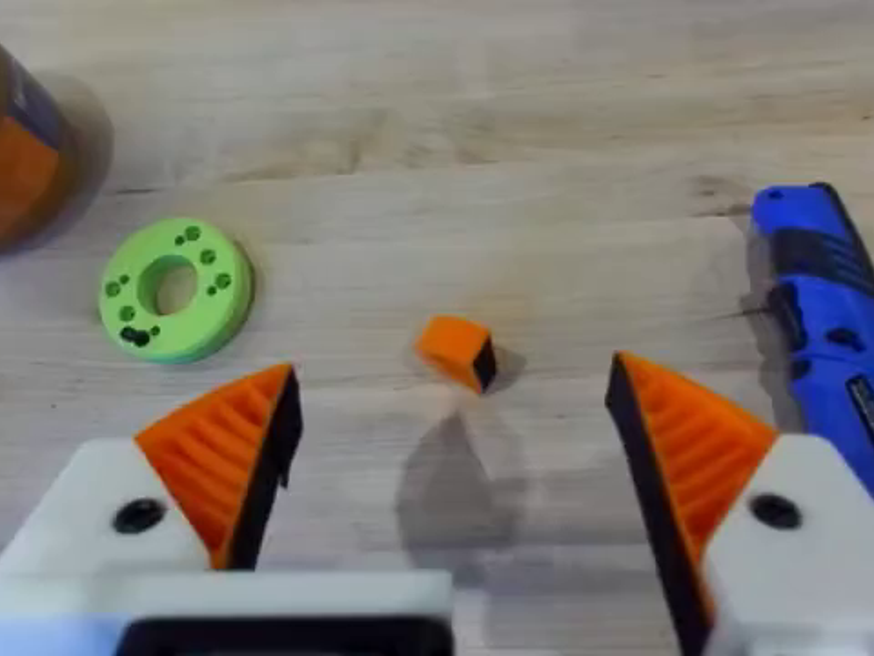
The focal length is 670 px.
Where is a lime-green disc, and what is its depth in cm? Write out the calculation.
Pixel: (184, 336)
Opposite edges: (121, 347), (229, 238)
Size in pixels = sqrt((229 - 121)^2 + (347 - 238)^2) = 153 px
Actual size ≈ 8.9 cm
Distance from the camera = focal length * actual size / size in pixels = 670 * 8.9 / 153 = 39.0 cm
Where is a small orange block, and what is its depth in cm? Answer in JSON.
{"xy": [456, 345], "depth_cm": 30.3}
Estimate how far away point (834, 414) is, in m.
0.316
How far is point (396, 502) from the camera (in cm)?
36.7
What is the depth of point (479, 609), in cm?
34.8
